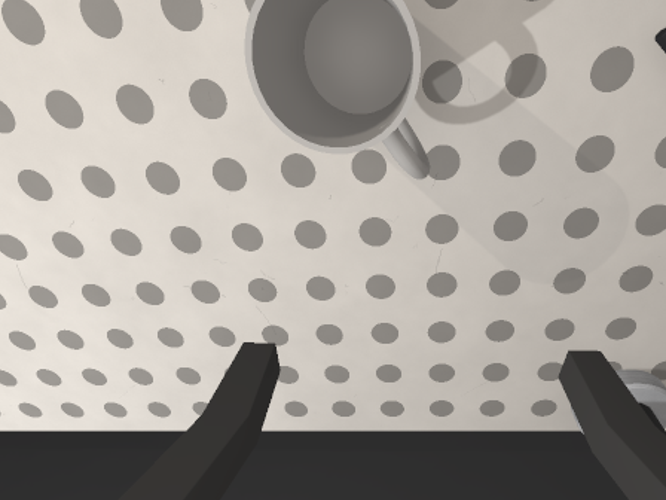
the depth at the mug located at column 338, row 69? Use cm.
24.4 cm.
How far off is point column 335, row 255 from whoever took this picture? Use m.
0.317 m.
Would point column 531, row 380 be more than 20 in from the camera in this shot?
No.
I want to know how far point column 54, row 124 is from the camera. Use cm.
30.5 cm.
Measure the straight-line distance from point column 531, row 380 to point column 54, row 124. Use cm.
45.3 cm.
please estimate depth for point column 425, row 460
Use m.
0.529 m.
